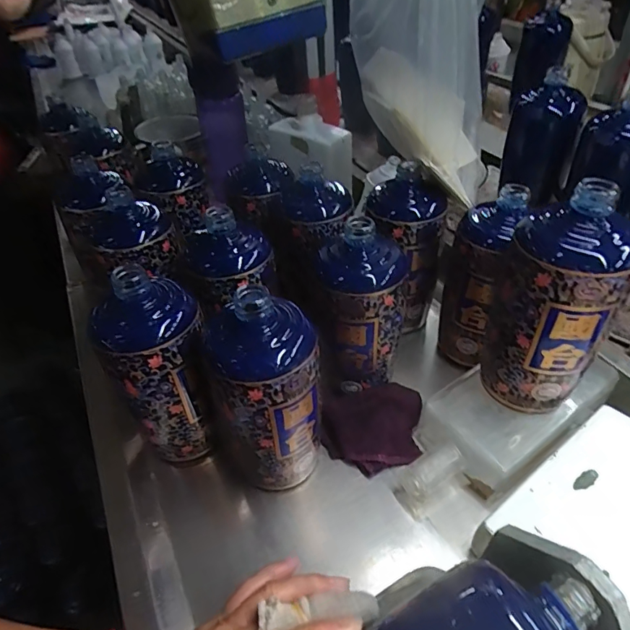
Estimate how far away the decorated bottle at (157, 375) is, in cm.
37.6
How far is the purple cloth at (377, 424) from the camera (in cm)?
41.9
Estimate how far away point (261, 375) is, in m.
0.319
